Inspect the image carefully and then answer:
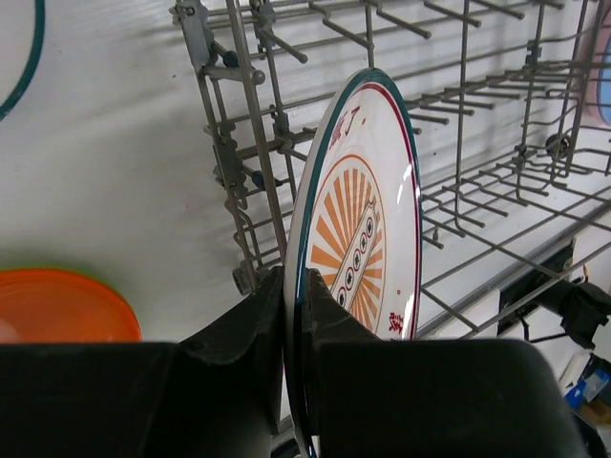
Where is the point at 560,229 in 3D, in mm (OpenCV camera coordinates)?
(448, -9, 656)

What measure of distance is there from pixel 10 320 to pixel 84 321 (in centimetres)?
4.7

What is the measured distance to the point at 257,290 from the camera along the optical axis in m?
0.11

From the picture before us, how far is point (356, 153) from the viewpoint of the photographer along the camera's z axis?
7.13 inches

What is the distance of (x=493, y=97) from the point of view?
422 mm

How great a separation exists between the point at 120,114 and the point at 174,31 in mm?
68

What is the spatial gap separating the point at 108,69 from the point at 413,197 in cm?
22.1

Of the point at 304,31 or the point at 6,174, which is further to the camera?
the point at 304,31

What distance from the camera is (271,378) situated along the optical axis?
8.3 cm

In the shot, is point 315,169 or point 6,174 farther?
point 6,174

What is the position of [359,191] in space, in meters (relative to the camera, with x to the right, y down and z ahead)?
(0.026, -0.022, 0.190)

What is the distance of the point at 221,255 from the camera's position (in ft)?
1.13

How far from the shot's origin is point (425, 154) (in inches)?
16.44

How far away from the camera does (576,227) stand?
0.68 meters

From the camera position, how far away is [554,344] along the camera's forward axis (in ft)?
2.83

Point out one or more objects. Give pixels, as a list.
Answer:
- wire rack (476, 142)

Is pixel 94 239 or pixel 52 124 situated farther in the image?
pixel 94 239

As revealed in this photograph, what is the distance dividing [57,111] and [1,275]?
0.383 feet
